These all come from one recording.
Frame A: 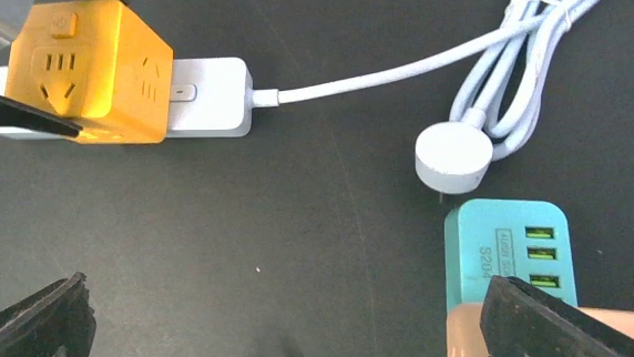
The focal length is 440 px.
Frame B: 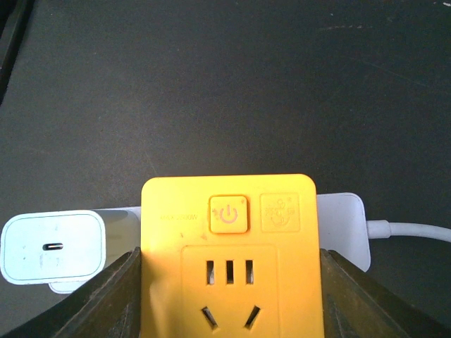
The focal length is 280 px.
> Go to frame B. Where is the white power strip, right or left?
right
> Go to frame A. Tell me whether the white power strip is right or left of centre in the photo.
left
